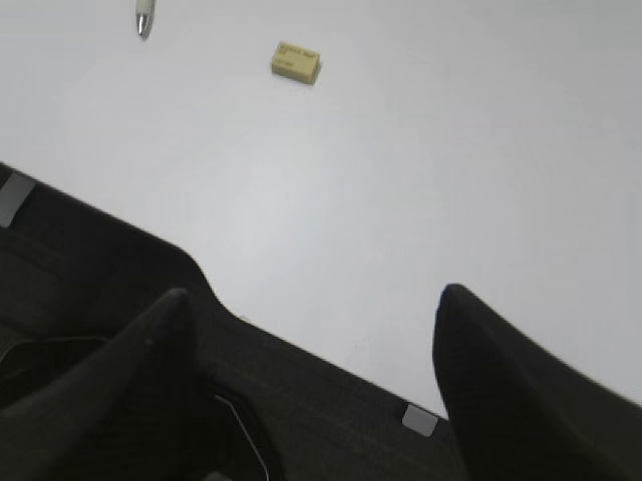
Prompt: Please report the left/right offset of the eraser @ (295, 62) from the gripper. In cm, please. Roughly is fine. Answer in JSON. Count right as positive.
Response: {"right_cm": -1}

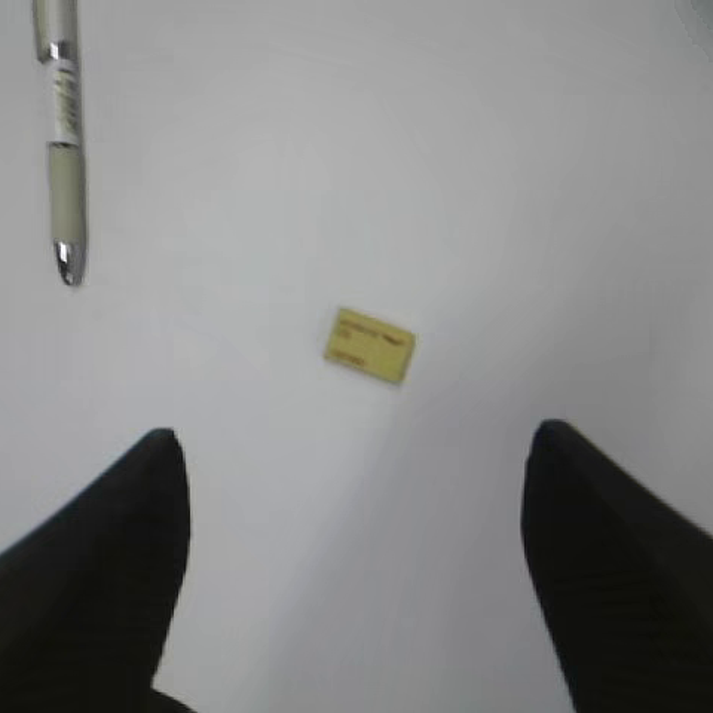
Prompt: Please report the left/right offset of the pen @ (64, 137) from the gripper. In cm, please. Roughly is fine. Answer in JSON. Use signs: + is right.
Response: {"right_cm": -11}

